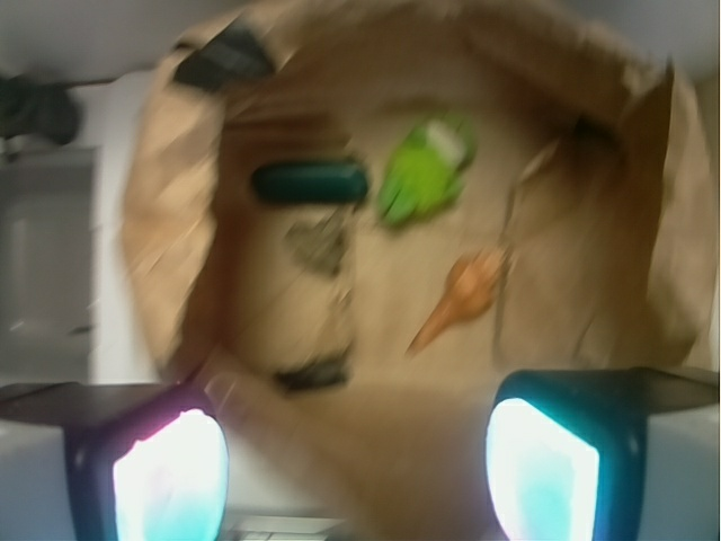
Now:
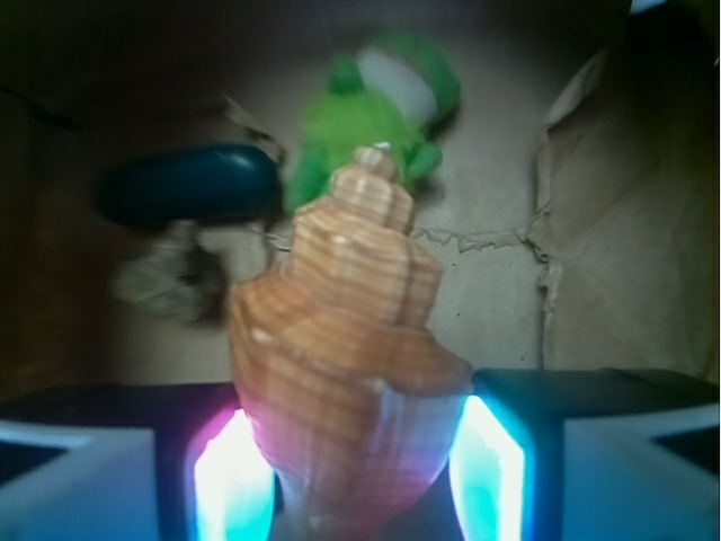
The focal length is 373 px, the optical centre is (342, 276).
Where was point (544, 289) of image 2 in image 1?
[506, 267]
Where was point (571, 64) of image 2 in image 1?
[541, 137]
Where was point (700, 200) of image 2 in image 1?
[601, 226]
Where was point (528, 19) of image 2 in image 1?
[522, 106]
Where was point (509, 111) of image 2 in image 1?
[502, 161]
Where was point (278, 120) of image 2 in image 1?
[366, 146]
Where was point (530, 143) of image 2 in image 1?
[510, 182]
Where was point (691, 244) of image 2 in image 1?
[592, 250]
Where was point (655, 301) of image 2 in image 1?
[567, 280]
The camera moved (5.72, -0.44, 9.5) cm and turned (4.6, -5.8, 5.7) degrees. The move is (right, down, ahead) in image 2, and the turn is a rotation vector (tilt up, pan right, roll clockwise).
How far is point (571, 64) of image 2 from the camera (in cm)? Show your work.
Match in image 1: (541, 137)
Lens distortion: too large to triangulate
Depth by eye ≈ 13.5 cm
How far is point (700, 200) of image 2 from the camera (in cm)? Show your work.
Match in image 1: (601, 226)
Lens distortion: too large to triangulate
Depth by eye ≈ 12.4 cm
